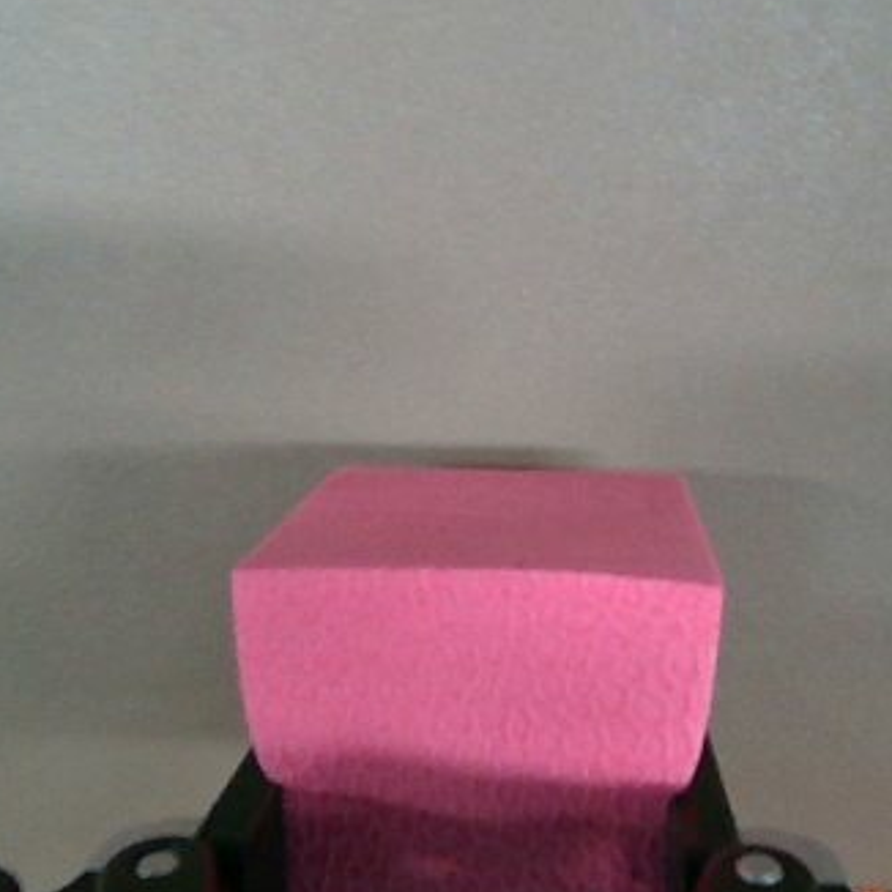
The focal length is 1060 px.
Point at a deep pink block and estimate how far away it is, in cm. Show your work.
Pixel: (480, 647)
Edges: (255, 739), (696, 754)
Size in pixels = √((696 − 255)² + (754 − 739)²) = 441 px
Actual size ≈ 5.5 cm
Depth = focal length × actual size / size in pixels = 1060 × 5.5 / 441 = 13.2 cm
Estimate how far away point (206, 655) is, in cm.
22.5
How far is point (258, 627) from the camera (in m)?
0.129
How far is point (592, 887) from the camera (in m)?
0.135
